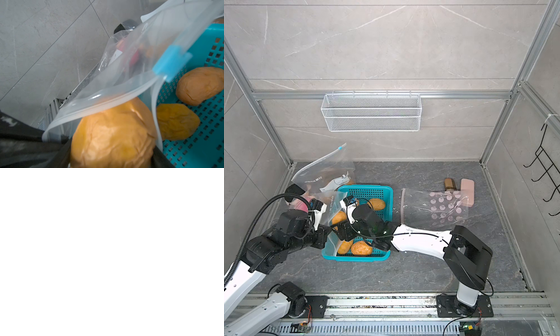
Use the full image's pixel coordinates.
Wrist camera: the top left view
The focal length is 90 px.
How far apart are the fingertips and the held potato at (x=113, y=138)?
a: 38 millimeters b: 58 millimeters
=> a: 38 millimeters
